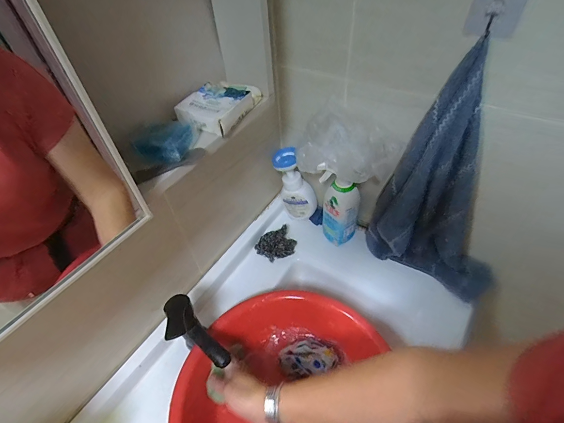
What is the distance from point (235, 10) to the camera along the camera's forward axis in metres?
0.398

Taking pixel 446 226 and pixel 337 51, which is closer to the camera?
pixel 337 51

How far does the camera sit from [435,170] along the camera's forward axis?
505mm

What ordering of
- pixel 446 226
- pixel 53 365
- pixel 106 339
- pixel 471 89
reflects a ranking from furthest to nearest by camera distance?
pixel 446 226
pixel 106 339
pixel 53 365
pixel 471 89

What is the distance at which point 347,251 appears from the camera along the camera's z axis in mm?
705

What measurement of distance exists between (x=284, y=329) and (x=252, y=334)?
0.065 metres

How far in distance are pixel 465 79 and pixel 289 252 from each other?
17.58 inches

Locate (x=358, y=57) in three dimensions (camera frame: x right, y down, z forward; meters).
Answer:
(0.122, -0.244, 0.493)

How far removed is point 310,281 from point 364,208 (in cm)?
20.5

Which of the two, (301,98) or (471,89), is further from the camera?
(301,98)

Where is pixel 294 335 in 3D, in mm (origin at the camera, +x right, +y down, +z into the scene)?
(26, 252, 629)

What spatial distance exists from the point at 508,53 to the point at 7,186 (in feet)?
2.614

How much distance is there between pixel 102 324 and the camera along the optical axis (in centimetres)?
51.5

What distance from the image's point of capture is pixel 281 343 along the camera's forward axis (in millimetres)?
628

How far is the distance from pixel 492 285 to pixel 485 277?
0.070 feet

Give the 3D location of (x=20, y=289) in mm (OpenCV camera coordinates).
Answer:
(-568, 170, 671)

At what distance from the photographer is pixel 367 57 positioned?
1.591 feet

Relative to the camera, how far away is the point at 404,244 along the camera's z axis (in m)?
0.607

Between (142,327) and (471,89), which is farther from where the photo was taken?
(142,327)

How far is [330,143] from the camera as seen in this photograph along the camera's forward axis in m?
0.548

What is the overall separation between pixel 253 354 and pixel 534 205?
56.2cm

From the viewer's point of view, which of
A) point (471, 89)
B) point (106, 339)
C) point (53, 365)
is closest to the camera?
point (471, 89)

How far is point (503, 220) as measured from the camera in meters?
0.534
